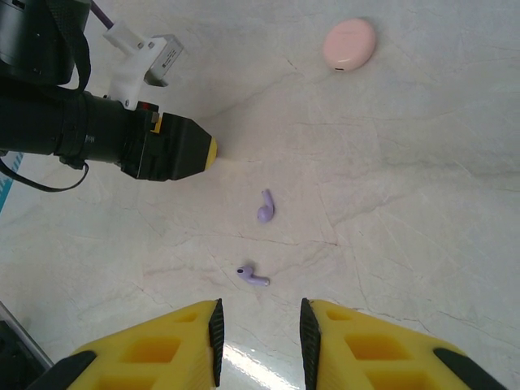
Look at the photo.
wrist frame vert delta from the gripper axis to the pink disc at 349,45: 68 millimeters up
Euclidean distance to the tiny purple earbud at 246,272 from fingertips: 210 millimeters
sideways alignment to the pink disc at 349,45: 83 millimeters right
the pink disc at 349,45 forward separation from the fingertips along the tool axis: 255 millimeters
